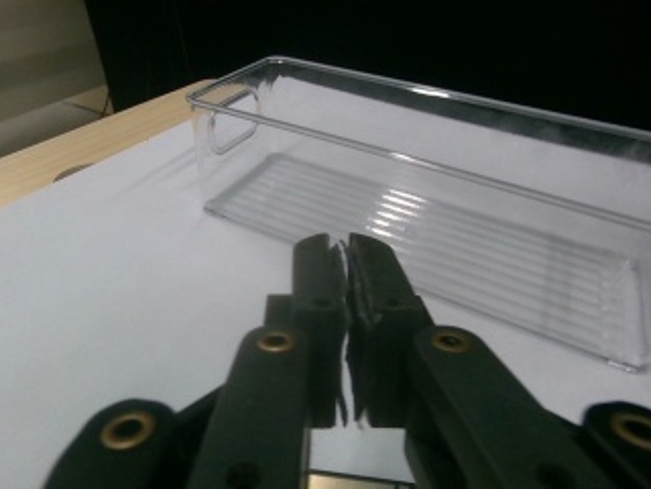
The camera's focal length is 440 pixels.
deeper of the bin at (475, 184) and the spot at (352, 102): The spot at (352, 102)
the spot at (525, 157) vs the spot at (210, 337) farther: The spot at (525, 157)
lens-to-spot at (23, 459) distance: 149 mm
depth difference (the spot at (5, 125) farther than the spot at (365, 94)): 1016 mm
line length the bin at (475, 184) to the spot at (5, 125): 1569 mm
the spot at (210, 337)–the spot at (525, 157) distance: 204 mm
